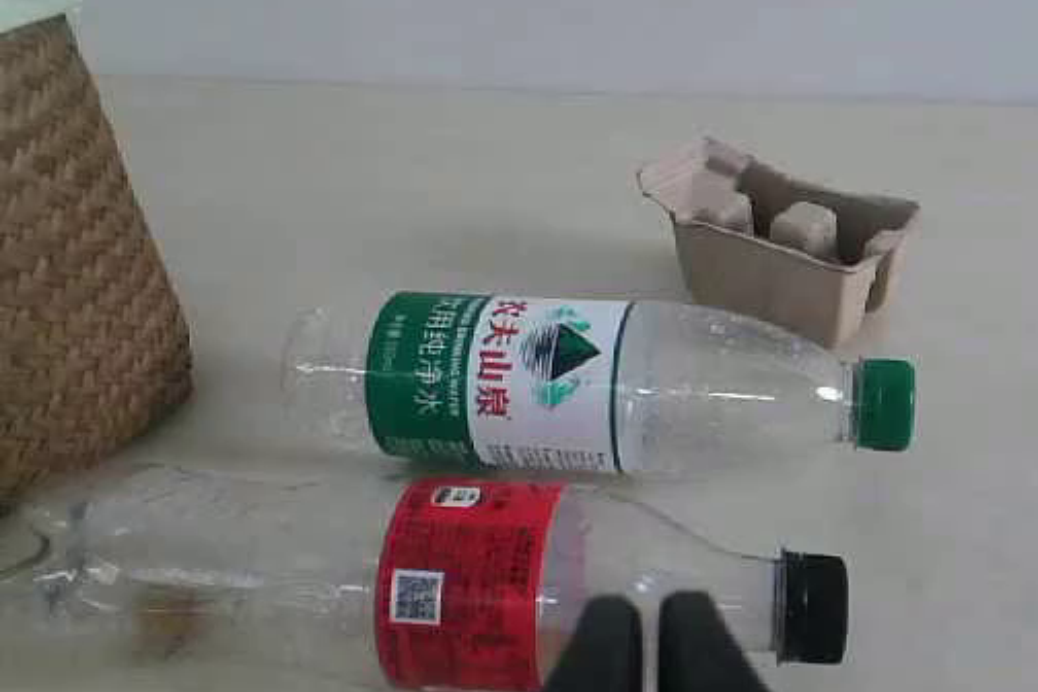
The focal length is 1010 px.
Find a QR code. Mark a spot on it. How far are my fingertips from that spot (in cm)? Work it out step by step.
Where the fingertips would meet: at (650, 664), depth: about 12.0 cm
QR code: at (417, 598), depth: about 28.0 cm
Forward = object depth - fingertip depth = 28.0 - 12.0 = 16.0 cm
Right of the fingertips: about -6.5 cm
Down from the fingertips: about 2.4 cm
Straight-line distance = sqrt(forward^2 + right^2 + down^2) = sqrt(16.0^2 + (-6.5)^2 + 2.4^2) = 17.4 cm
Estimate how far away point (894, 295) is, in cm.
47.2
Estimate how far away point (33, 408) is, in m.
0.37
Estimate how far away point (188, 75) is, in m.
0.75
